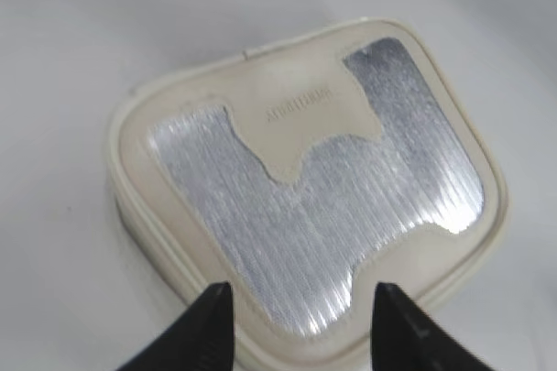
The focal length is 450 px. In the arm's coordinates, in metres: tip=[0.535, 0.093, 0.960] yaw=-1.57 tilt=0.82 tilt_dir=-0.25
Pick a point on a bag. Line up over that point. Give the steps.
Bag: pixel (303, 197)
Going straight down, the gripper lands at: (258, 335)
Error right in the image ≈ 0.019 m
Error up in the image ≈ 0.062 m
Image right, in the arm's axes = (cos(yaw), sin(yaw)) = (cos(-1.57), sin(-1.57)) = (0.001, -1.000)
Image up, in the arm's axes = (-sin(yaw), cos(yaw)) = (1.000, 0.001)
Move = error right * image right + error up * image up = 0.019 * (0.001, -1.000) + 0.062 * (1.000, 0.001) = (0.062, -0.019) m
Target = tip + move = (0.535, 0.093) + (0.062, -0.019) = (0.597, 0.074) m
Distance to move = sqrt(0.062^2 + (-0.019)^2) = 0.065 m
Already lined up (within 0.02 m)? 0.065 >= 0.02, so no
